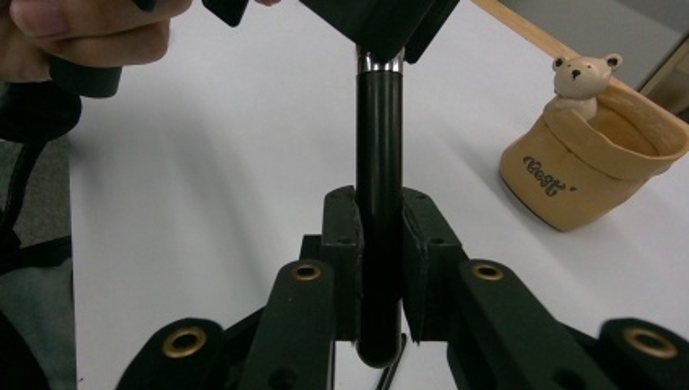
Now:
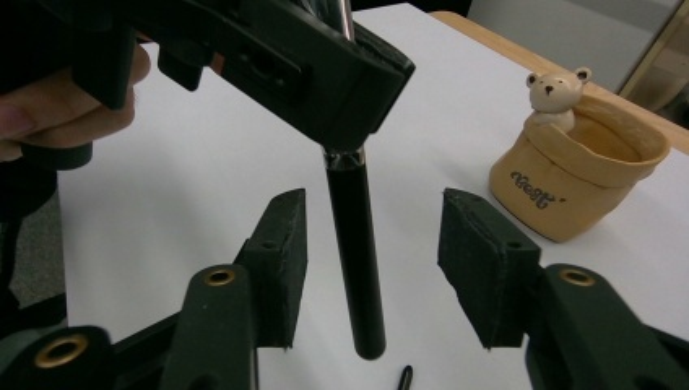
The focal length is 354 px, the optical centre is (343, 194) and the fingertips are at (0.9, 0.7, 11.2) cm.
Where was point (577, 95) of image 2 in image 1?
[604, 82]
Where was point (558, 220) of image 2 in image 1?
[565, 208]
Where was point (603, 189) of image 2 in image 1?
[616, 181]
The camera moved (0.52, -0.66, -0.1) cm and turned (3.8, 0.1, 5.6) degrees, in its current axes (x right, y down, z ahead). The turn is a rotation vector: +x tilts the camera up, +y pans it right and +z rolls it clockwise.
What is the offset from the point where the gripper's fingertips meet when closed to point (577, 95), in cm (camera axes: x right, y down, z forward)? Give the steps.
Match in image 1: (604, 82)
Lens distortion: small
With the camera's turn undone = (604, 82) rotated by (-3.8, -0.1, -5.6) degrees = (587, 83)
Shift in y = 83 - 95 = -12 px
Pixels from centre = 83 - 194 = -111 px
Depth = (focal length · move down - pixels from centre · move ahead) / shift = (354 · (-0.66) - (-111) · (-0.1)) / (-12) = (-233.64 - 11.1) / (-12) = -244.74 / (-12) = 20.4 cm
Right of the camera = (x - centre x) · depth / focal length = (577 - 343) · 20.4 / 354 = 13.5 cm
Down from the camera = (y - centre y) · depth / focal length = (95 - 194) · 20.4 / 354 = -5.7 cm
From the fingertips = (right, down, depth) - fingertips = (13.5, -5.7, 20.4) - (0.9, 0.7, 11.2) = (12.6, -6.4, 9.2) cm
Between the fingers? no
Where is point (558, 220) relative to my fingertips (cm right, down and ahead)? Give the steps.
Match in image 1: (565, 208)
Lens distortion: small
With the camera's turn undone = (565, 208) rotated by (-3.8, -0.1, -5.6) degrees = (566, 210)
Shift in y = 210 - 220 = -10 px
Pixels from centre = 210 - 194 = 16 px
Depth = (focal length · move down - pixels from centre · move ahead) / shift = (354 · (-0.66) - 16 · (-0.1)) / (-10) = (-233.64 - (-1.6)) / (-10) = -232.04 / (-10) = 23.2 cm
Right of the camera = (x - centre x) · depth / focal length = (558 - 343) · 23.2 / 354 = 14.1 cm
Down from the camera = (y - centre y) · depth / focal length = (220 - 194) · 23.2 / 354 = 1.7 cm
From the fingertips = (right, down, depth) - fingertips = (14.1, 1.7, 23.2) - (0.9, 0.7, 11.2) = (13.2, 1.0, 12.0) cm
Between the fingers? no
